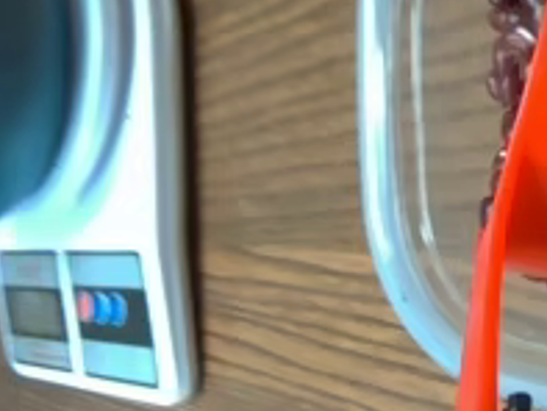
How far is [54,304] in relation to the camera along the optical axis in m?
0.44

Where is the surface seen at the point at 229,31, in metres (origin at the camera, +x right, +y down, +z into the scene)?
(-0.016, -0.068, 0.363)

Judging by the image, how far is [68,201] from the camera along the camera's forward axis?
0.40m

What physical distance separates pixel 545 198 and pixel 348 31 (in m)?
0.19

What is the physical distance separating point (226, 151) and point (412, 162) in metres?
0.18

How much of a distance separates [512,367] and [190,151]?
0.791ft

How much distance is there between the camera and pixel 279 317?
1.114ft

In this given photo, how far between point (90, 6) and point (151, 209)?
80 millimetres

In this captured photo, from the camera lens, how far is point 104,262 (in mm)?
399

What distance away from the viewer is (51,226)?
430mm

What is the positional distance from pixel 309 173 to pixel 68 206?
12.5 cm

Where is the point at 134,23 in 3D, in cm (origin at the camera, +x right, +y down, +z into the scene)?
(-5.1, -7.1, 37.0)

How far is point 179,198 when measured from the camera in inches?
14.75

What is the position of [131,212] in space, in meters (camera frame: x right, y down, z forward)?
(-0.052, 0.002, 0.378)

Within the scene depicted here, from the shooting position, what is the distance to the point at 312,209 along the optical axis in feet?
1.06

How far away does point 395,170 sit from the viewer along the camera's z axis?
187 millimetres

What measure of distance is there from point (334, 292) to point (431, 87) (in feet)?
0.45

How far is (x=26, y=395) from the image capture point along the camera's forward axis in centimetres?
51.6
